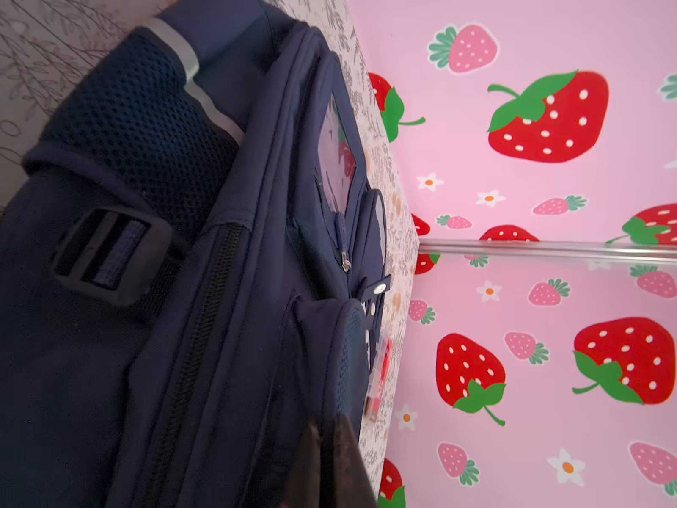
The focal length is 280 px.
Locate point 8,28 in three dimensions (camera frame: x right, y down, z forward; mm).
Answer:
(-143, -91, 121)

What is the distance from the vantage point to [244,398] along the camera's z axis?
0.096m

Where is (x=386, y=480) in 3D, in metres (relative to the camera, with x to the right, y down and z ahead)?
(0.123, 0.546, 0.712)

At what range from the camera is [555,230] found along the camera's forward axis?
745 mm

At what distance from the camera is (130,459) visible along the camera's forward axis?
88mm

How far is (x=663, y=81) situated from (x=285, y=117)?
57.3cm

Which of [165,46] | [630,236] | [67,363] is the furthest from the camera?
[630,236]

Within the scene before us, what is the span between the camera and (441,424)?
720 mm

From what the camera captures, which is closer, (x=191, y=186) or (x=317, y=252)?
(x=191, y=186)

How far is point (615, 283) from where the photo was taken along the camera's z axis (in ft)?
2.353

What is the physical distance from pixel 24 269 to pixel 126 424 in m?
0.062

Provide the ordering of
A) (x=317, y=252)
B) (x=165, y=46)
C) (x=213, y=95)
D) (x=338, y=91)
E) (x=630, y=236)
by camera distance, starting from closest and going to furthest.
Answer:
1. (x=165, y=46)
2. (x=213, y=95)
3. (x=317, y=252)
4. (x=338, y=91)
5. (x=630, y=236)

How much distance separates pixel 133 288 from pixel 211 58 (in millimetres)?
116

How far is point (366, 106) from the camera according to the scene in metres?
0.469

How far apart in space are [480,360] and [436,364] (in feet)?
0.357

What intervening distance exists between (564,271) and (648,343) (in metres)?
0.205

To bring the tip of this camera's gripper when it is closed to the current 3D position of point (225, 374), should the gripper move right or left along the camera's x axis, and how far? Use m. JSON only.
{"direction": "left", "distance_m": 0.035}

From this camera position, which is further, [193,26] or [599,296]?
[599,296]

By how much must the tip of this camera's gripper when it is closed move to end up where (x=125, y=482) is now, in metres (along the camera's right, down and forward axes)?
(-0.064, 0.014, -0.006)

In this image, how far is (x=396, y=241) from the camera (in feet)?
2.188

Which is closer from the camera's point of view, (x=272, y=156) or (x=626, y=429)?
(x=272, y=156)

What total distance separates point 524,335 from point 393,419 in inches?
15.74

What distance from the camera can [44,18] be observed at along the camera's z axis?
13.1 cm

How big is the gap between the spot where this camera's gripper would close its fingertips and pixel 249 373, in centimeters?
3.2

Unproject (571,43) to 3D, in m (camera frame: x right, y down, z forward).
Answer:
(0.316, -0.266, 0.413)

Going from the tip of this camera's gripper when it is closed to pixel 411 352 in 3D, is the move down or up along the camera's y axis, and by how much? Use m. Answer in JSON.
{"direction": "down", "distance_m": 0.216}

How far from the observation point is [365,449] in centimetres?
56.0
